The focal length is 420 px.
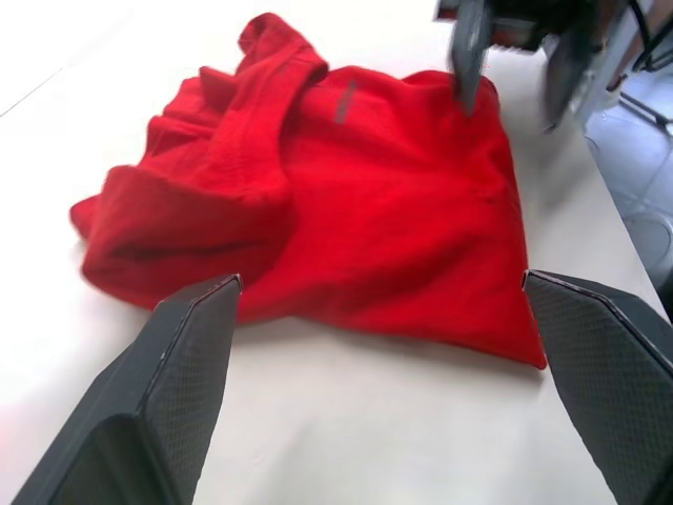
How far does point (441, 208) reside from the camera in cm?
18.6

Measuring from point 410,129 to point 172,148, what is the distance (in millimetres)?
124

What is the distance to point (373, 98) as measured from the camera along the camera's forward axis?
9.52 inches

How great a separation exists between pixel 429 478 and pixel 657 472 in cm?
8.4

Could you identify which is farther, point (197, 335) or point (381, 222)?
point (381, 222)

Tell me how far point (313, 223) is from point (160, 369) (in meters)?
0.117

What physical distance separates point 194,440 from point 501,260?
0.139 meters

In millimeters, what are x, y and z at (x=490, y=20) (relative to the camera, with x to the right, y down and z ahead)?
(79, -119, 211)

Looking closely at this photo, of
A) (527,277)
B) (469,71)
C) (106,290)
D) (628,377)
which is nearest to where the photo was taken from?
(628,377)

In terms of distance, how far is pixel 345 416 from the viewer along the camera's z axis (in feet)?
0.484

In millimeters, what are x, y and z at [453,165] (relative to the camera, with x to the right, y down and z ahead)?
(60, -44, 212)

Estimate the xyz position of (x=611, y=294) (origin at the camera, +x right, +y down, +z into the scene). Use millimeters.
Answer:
(50, 8, 74)

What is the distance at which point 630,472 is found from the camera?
0.211ft

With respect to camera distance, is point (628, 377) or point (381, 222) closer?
point (628, 377)

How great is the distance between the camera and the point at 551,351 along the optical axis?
0.293 feet

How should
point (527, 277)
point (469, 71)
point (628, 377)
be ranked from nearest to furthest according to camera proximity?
1. point (628, 377)
2. point (527, 277)
3. point (469, 71)

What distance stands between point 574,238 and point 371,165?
0.107 meters

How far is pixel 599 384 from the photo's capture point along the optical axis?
0.072 metres

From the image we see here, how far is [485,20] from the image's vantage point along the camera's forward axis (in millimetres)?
205

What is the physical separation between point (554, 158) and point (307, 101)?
0.491 feet

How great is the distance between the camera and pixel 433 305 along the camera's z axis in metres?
0.152

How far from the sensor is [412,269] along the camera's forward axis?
0.510 feet
